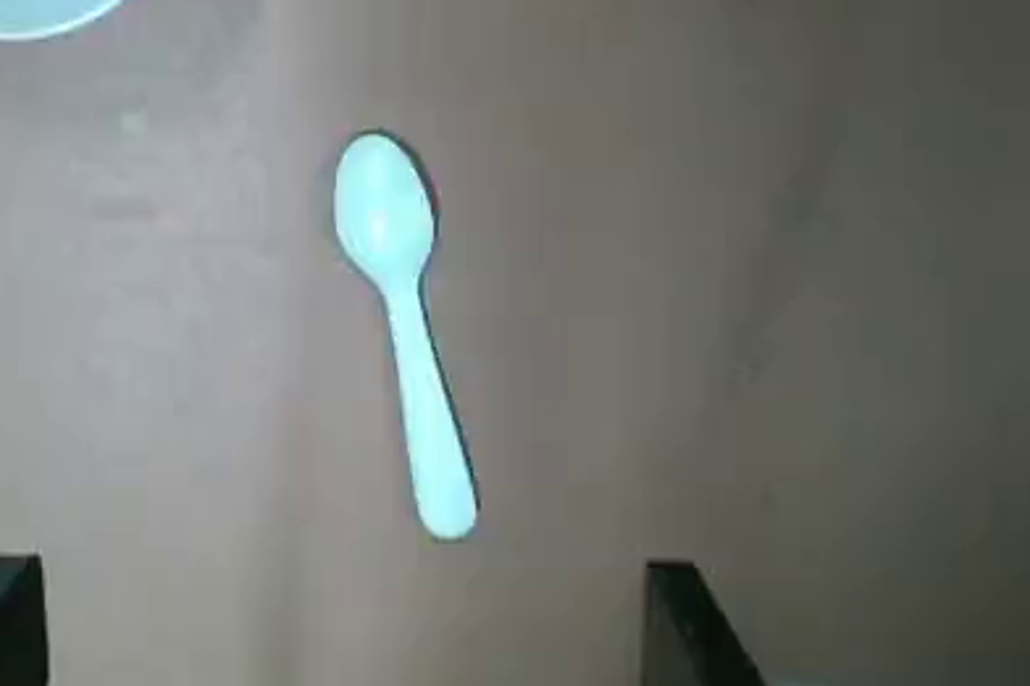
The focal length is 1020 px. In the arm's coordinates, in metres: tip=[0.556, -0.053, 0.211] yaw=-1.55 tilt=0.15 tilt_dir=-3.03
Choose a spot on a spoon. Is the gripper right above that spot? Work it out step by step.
Spoon: pixel (384, 216)
Where the gripper would land: (381, 229)
Offset right in the picture ≈ 0.001 m
Offset up in the picture ≈ 0.005 m
Picture right, in the arm's axes = (cos(yaw), sin(yaw)) = (cos(-1.55), sin(-1.55)) = (0.021, -1.000)
Picture up, in the arm's axes = (-sin(yaw), cos(yaw)) = (1.000, 0.021)
Move = offset right · picture right + offset up · picture up = 0.001 · (0.021, -1.000) + 0.005 · (1.000, 0.021) = (0.005, -0.001) m
Goal = tip + move = (0.556, -0.053) + (0.005, -0.001) = (0.561, -0.054) m
Distance to move = √(0.005² + (-0.001)²) = 0.005 m
Lined up (within 0.02 m)? 0.005 < 0.02, so yes
